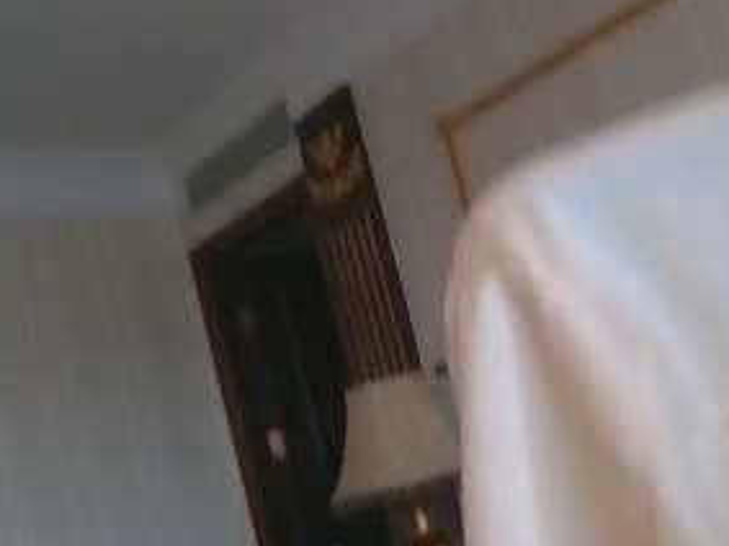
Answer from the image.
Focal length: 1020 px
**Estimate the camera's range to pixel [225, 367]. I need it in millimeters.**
Approx. 3984 mm.

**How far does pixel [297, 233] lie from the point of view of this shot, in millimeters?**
Approx. 3763 mm.

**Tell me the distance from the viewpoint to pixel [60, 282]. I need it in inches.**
Approx. 150.2 in.

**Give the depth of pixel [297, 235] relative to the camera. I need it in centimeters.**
Approx. 379.4 cm.

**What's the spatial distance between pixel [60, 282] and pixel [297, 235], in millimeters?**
Approx. 852 mm.

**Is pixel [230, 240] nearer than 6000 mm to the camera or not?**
Yep.

